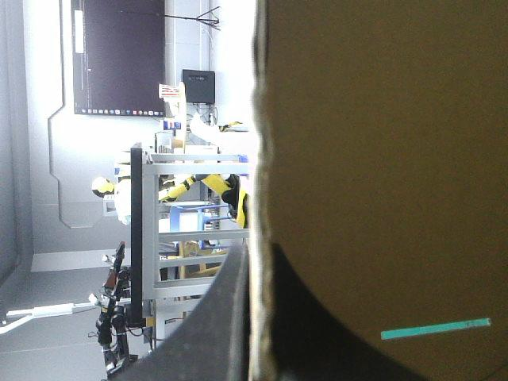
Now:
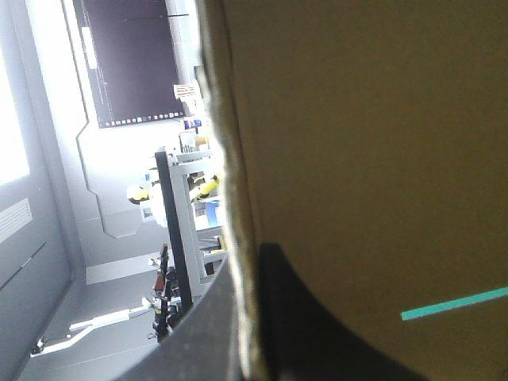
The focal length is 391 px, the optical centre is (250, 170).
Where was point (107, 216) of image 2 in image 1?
[66, 204]
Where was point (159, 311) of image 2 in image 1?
[105, 310]
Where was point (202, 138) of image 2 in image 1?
[179, 141]
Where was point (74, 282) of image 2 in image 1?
[18, 267]
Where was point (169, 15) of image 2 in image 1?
[166, 15]
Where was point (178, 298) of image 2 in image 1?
[128, 300]
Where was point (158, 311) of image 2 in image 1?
[104, 310]
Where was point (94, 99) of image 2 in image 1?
[75, 84]
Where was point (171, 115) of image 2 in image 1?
[150, 113]
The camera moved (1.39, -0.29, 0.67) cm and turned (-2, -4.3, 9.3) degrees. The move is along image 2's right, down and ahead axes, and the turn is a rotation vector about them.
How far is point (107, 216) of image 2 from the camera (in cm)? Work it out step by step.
Match in image 1: (66, 204)
Lens distortion: small
Without the rotation = (66, 204) rotated by (2, 4.3, -9.3) degrees = (108, 215)
Disparity in x = 108 - 107 = 1 px, too small to triangulate
Depth: about 613.4 cm
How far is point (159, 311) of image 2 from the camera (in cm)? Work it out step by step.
Match in image 1: (105, 310)
Lens distortion: small
Without the rotation = (105, 310) rotated by (2, 4.3, -9.3) degrees = (161, 310)
Disparity in x = 161 - 159 = 2 px, too small to triangulate
Depth: about 198.5 cm
